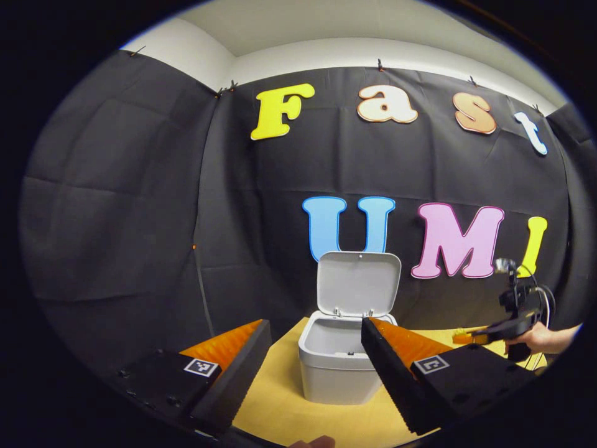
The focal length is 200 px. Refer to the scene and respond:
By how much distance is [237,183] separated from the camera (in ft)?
2.776

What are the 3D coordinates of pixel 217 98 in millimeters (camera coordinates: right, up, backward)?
(-472, 796, -835)

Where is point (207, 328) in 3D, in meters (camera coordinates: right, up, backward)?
(-0.457, -0.564, -0.772)

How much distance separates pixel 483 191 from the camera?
47.9 cm

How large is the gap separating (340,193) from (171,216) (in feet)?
2.234

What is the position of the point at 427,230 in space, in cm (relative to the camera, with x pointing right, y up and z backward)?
(44.9, -2.3, -59.1)

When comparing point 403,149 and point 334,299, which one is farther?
point 403,149

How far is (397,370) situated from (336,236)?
2.204ft

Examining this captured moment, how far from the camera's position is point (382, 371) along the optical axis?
0.243 ft

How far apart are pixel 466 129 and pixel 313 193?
27.79 inches

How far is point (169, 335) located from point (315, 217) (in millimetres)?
854

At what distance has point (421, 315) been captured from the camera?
0.627m

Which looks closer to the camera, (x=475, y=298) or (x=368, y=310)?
(x=368, y=310)

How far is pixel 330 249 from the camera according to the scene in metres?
0.734

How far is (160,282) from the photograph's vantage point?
24.36 inches

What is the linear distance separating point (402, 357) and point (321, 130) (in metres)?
0.825

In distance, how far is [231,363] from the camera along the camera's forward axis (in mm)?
74

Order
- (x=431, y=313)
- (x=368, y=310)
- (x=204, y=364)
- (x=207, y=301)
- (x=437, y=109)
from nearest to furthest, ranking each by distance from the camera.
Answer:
(x=204, y=364) → (x=368, y=310) → (x=437, y=109) → (x=431, y=313) → (x=207, y=301)

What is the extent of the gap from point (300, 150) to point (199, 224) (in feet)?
1.834

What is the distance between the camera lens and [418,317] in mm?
635

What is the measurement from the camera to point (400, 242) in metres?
0.634

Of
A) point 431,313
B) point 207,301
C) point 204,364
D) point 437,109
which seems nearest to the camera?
point 204,364
